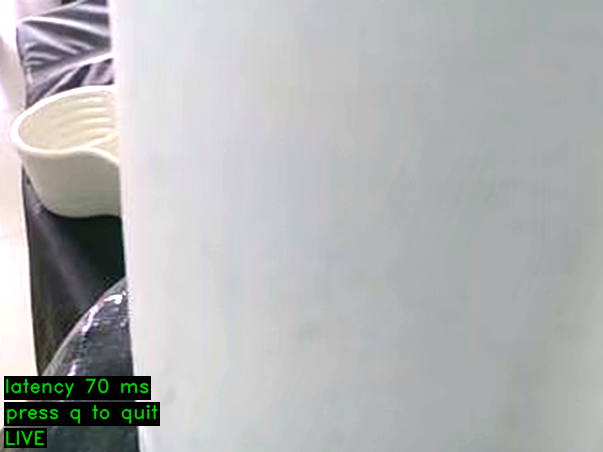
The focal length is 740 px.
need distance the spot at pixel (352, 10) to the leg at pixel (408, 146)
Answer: 1.0 cm
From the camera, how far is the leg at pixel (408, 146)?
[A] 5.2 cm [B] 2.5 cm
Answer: A
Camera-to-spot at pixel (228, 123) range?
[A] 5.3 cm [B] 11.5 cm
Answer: A
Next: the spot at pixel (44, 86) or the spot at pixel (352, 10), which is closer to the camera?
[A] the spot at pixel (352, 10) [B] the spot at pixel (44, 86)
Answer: A
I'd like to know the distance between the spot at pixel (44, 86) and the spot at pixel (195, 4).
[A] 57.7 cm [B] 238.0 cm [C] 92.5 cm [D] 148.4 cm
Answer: A
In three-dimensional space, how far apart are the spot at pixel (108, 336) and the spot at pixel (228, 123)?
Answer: 2.7 cm
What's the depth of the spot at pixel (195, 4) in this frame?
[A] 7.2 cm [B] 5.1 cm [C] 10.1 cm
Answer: B
